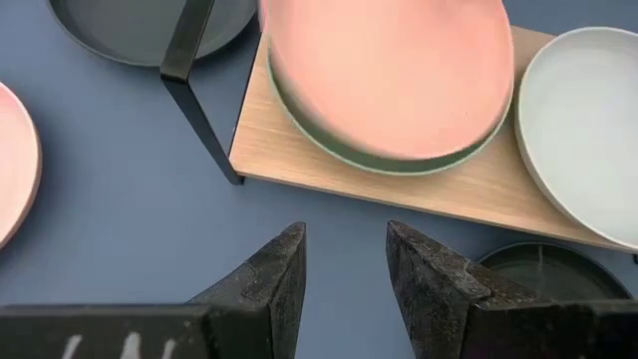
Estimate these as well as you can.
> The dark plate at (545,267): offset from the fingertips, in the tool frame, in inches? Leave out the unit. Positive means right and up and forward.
7.8, -4.7, 6.1
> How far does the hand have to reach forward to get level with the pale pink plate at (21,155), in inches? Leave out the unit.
6.1
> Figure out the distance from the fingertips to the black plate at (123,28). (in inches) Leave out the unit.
12.6
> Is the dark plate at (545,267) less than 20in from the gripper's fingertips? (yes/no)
Yes
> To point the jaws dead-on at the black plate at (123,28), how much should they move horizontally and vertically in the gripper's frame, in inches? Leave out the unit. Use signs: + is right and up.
-7.8, 3.5
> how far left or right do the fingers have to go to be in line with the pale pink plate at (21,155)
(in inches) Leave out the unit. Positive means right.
-10.0
